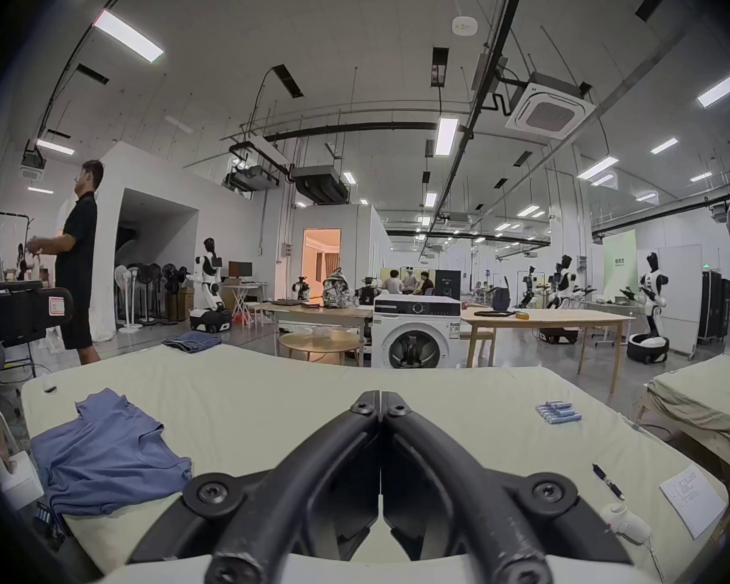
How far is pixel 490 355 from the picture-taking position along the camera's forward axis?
2528mm

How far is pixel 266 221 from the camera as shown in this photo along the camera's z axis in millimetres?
6287

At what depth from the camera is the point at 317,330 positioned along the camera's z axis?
218.8 centimetres

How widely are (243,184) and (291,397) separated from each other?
6.49 m

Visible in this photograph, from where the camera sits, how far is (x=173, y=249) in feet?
14.72

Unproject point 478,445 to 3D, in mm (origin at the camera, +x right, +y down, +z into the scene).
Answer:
(284, 396, 495)

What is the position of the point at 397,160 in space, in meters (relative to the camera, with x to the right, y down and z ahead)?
(1.073, -4.506, 7.475)

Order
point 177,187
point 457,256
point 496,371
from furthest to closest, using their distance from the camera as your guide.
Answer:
point 457,256 > point 177,187 > point 496,371

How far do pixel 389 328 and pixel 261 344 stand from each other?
7.925 ft

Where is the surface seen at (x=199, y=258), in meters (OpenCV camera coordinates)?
(-2.729, -0.532, 3.384)

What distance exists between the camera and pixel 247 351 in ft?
3.94

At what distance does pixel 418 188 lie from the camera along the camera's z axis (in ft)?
27.75

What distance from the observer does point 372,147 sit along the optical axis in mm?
6857

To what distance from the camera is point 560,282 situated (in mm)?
3336

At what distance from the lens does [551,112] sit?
193.3 cm

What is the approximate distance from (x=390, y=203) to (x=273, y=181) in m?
4.52

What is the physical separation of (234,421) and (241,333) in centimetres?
364.7

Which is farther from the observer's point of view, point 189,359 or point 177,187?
point 177,187

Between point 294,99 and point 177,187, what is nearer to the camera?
point 177,187

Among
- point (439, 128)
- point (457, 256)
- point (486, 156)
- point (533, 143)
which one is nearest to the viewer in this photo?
point (439, 128)

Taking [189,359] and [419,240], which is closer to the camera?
[189,359]

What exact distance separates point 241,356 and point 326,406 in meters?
0.62

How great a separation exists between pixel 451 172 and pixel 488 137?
6.866 ft
